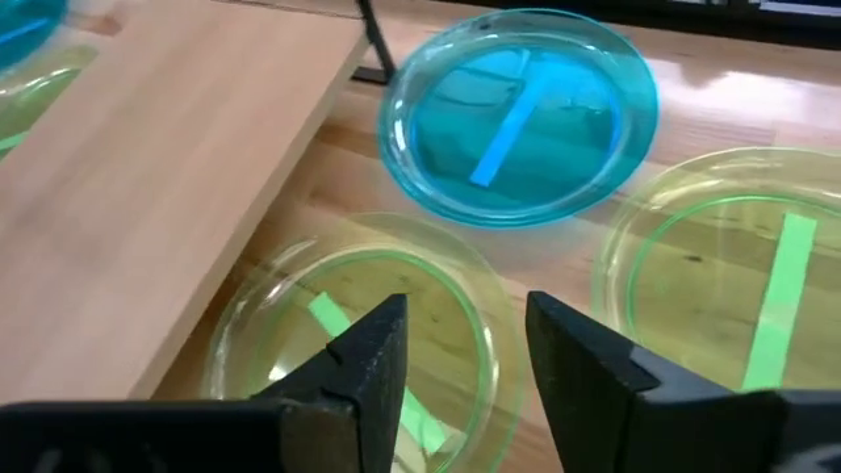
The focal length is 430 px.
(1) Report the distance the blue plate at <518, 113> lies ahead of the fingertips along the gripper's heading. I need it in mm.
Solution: 170 millimeters
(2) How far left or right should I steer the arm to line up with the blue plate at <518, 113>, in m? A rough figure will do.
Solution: right: 0.04 meters
